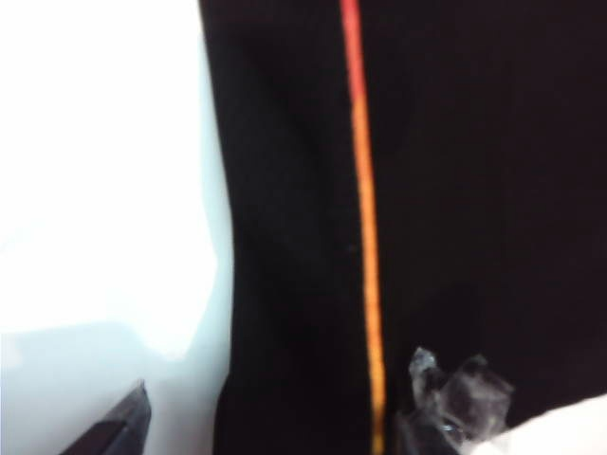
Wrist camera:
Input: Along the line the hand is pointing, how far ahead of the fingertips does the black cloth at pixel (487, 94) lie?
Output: 0.081 metres
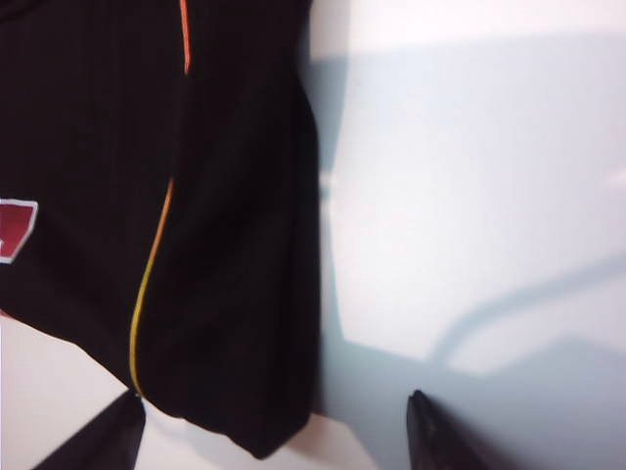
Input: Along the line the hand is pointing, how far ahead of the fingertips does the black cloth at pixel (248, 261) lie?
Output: 0.037 metres
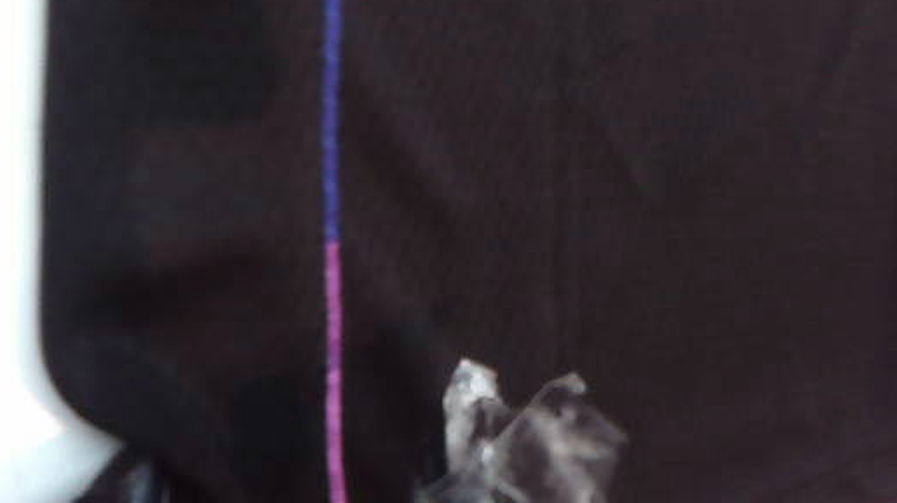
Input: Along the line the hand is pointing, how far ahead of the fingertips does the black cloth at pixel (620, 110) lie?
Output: 0.073 metres
